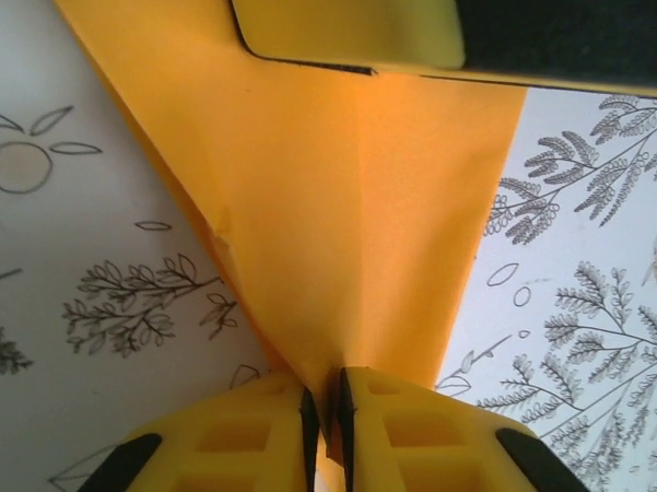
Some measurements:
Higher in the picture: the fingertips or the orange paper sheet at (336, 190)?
the orange paper sheet at (336, 190)

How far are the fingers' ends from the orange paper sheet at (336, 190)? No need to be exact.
~0.04 m

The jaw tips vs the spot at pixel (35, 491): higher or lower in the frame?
higher

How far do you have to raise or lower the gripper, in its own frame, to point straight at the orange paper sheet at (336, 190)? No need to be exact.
up: 0.04 m

